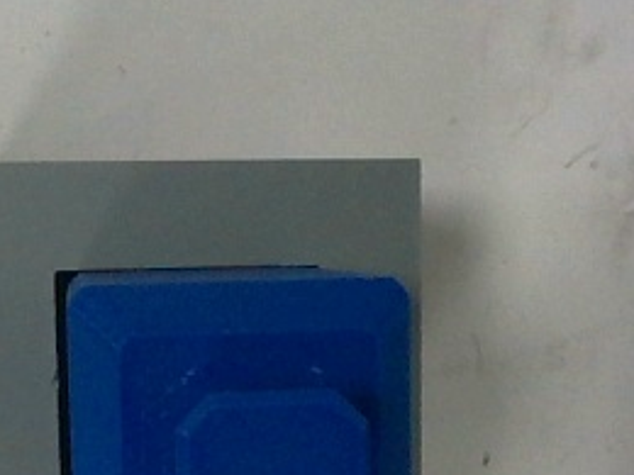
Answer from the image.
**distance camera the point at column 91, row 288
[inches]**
4.8in

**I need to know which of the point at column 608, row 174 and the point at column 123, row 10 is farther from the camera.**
the point at column 608, row 174

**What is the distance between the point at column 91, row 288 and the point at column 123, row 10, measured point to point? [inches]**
5.8in

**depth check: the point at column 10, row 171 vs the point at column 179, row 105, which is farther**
the point at column 179, row 105

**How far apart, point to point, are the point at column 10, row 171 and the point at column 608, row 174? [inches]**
7.1in

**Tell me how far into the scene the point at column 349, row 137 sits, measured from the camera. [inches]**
10.6in

